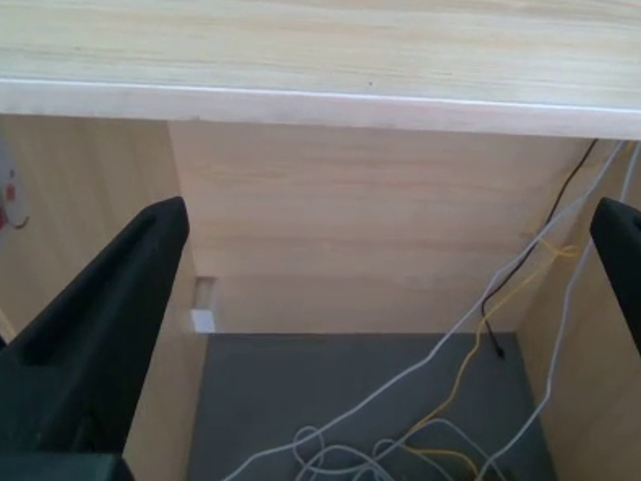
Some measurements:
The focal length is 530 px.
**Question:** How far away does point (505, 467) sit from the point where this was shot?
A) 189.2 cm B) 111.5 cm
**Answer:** B

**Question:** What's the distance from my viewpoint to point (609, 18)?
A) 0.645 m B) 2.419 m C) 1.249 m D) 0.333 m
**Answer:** D

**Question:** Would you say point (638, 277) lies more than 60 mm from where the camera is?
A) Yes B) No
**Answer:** A

